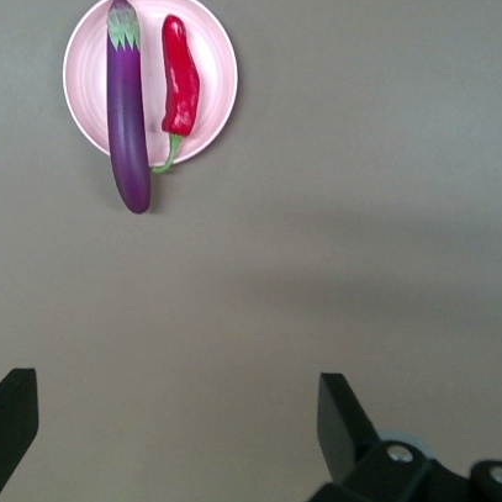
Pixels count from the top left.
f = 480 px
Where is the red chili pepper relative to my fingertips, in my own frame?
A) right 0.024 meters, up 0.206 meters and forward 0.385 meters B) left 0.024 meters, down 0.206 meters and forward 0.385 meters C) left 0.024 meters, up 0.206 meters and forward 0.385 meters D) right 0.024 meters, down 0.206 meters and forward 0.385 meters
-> C) left 0.024 meters, up 0.206 meters and forward 0.385 meters
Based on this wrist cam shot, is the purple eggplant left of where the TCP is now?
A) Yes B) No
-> A) Yes
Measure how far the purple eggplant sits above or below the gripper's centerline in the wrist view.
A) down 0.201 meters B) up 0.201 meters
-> B) up 0.201 meters
